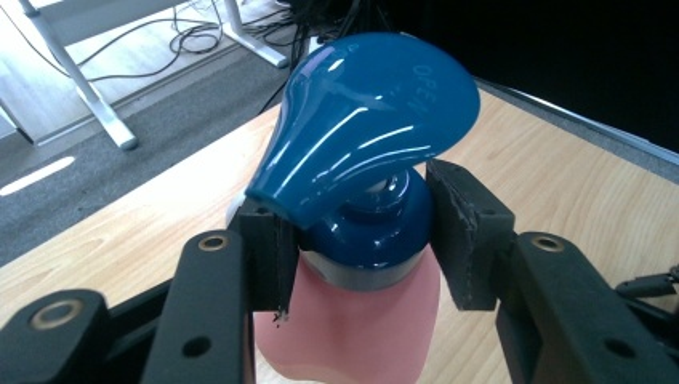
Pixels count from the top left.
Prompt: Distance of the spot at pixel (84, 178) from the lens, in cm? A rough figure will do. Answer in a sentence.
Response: The depth of the spot at pixel (84, 178) is 126 cm.

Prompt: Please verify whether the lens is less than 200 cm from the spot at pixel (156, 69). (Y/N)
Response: Y

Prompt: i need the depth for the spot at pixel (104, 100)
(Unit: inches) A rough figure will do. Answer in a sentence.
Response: The distance from the camera to the spot at pixel (104, 100) is 60 in.

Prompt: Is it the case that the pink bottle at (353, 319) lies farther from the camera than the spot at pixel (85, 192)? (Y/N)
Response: N

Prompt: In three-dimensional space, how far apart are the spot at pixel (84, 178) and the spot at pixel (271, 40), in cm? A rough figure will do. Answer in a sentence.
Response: The Euclidean distance from the spot at pixel (84, 178) to the spot at pixel (271, 40) measures 107 cm.

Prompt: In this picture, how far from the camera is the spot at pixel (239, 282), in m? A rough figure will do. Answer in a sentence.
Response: In this image, the depth of the spot at pixel (239, 282) is roughly 0.06 m.

